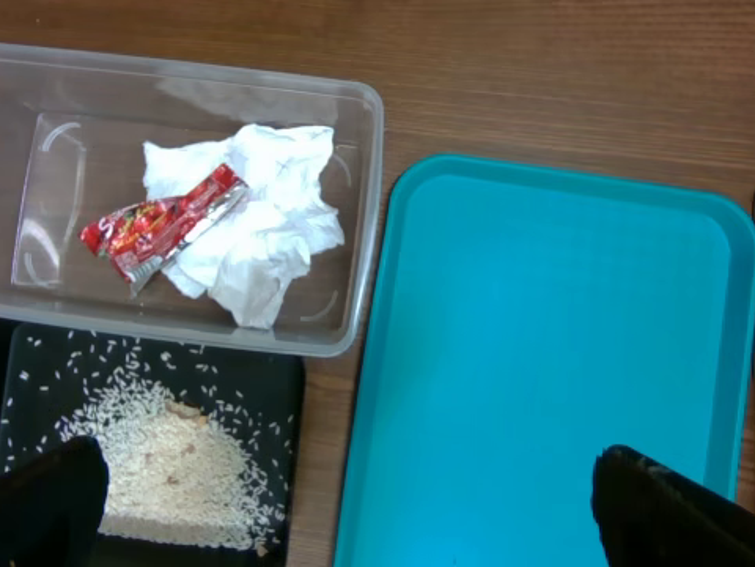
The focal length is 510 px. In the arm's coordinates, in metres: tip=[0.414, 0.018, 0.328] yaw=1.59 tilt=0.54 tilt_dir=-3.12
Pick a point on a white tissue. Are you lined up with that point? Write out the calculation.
White tissue: pixel (244, 260)
Where the gripper would land: (351, 358)
Offset right in the image: about -0.087 m
Offset up in the image: about 0.079 m
Image right, in the arm's axes = (cos(yaw), sin(yaw)) = (cos(1.59), sin(1.59)) = (-0.019, 1.000)
Image up, in the arm's axes = (-sin(yaw), cos(yaw)) = (-1.000, -0.019)
Move = offset right * image right + offset up * image up = -0.087 * (-0.019, 1.000) + 0.079 * (-1.000, -0.019) = (-0.077, -0.089) m
Target = tip + move = (0.414, 0.018) + (-0.077, -0.089) = (0.337, -0.071) m
Distance to move = sqrt((-0.077)^2 + (-0.089)^2) = 0.118 m
Lined up (within 0.02 m)? 0.118 >= 0.02, so no
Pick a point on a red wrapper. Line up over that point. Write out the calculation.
Red wrapper: pixel (139, 235)
Where the gripper would land: (351, 358)
Offset right in the image: about -0.171 m
Offset up in the image: about 0.097 m
Image right, in the arm's axes = (cos(yaw), sin(yaw)) = (cos(1.59), sin(1.59)) = (-0.019, 1.000)
Image up, in the arm's axes = (-sin(yaw), cos(yaw)) = (-1.000, -0.019)
Move = offset right * image right + offset up * image up = -0.171 * (-0.019, 1.000) + 0.097 * (-1.000, -0.019) = (-0.094, -0.173) m
Target = tip + move = (0.414, 0.018) + (-0.094, -0.173) = (0.320, -0.155) m
Distance to move = sqrt((-0.094)^2 + (-0.173)^2) = 0.197 m
Lined up already (within 0.02 m)? 0.197 >= 0.02, so no
